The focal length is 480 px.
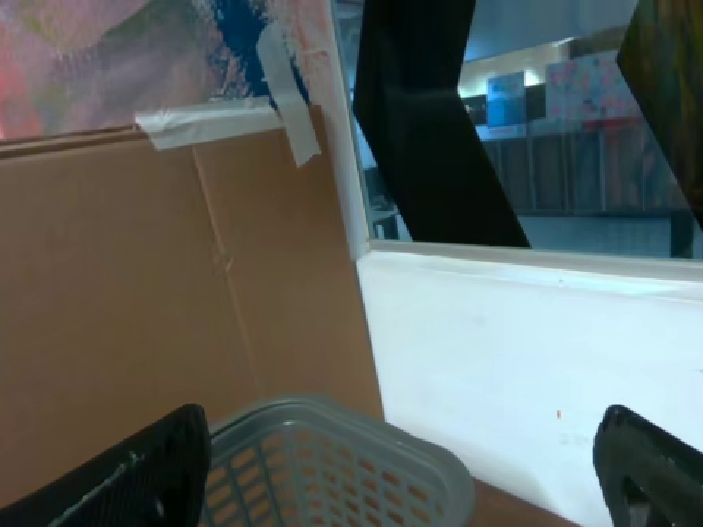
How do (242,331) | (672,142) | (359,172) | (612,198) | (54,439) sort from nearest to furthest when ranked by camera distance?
(672,142), (612,198), (54,439), (242,331), (359,172)

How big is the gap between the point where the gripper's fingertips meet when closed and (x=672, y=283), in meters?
0.471

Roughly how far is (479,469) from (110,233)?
24.27 inches

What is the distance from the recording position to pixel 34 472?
53.1cm

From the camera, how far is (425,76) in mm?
643

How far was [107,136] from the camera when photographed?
21.62 inches

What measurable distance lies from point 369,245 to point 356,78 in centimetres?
26.6

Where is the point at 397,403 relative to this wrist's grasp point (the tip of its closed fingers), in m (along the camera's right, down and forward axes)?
(0.075, 0.214, 0.744)

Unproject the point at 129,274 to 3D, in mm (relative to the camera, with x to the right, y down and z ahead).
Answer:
(-254, 13, 574)

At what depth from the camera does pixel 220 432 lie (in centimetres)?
51.7

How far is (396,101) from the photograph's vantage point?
69.5 cm

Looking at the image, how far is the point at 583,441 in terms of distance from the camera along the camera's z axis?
0.574 meters

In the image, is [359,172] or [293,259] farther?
[359,172]

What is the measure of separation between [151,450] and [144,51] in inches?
23.50

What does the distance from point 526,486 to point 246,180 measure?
0.591 m

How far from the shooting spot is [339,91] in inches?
29.61

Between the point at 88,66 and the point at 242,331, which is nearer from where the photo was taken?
the point at 88,66

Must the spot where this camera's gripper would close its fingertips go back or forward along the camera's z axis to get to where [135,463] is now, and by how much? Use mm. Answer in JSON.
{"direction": "back", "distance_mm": 18}

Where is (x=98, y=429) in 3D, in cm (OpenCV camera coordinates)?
(-28.5, 18.9, 56.7)

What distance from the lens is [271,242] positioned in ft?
2.272

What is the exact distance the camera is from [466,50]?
0.582 m

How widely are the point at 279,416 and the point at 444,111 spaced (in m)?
0.438

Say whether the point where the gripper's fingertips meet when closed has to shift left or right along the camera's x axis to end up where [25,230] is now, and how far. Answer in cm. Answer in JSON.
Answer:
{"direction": "left", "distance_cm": 33.3}

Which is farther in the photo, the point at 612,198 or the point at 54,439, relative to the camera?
the point at 54,439

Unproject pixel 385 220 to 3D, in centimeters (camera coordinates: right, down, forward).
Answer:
(5.9, -7.1, 78.6)

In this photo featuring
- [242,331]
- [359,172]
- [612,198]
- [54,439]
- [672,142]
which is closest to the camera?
[672,142]

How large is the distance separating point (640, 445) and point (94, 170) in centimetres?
58.5
